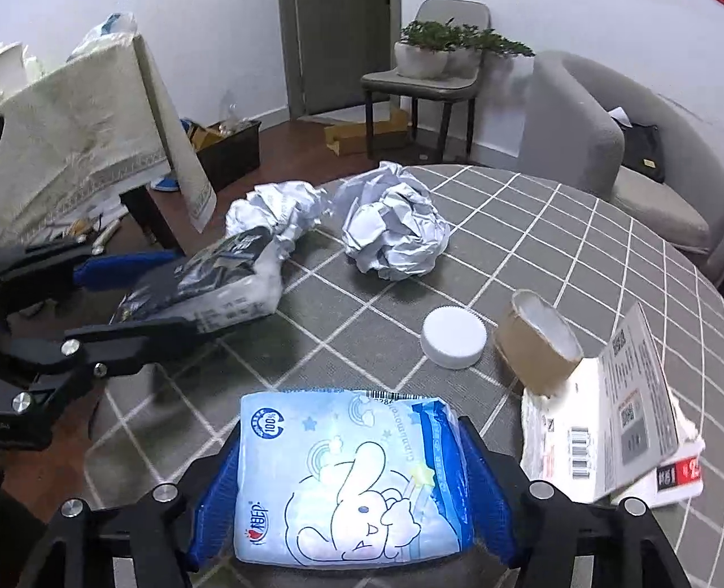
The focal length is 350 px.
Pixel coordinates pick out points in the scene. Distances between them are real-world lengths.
the spot at pixel (591, 138) / the spot at pixel (235, 369) distance ... 81.5 centimetres
the spot at pixel (217, 173) to the spot at pixel (218, 129) dist ... 30.1 centimetres
the spot at pixel (630, 329) camera depth ... 11.6 centimetres
camera-nearest of the spot at pixel (427, 557) and the spot at pixel (506, 151) ... the spot at pixel (427, 557)
the spot at pixel (218, 129) depth from viewpoint ... 146.5 centimetres
closest between the spot at pixel (235, 369) and the spot at pixel (217, 173) ... the spot at pixel (235, 369)
sensor-to-spot at pixel (591, 138) distance ... 58.9 centimetres
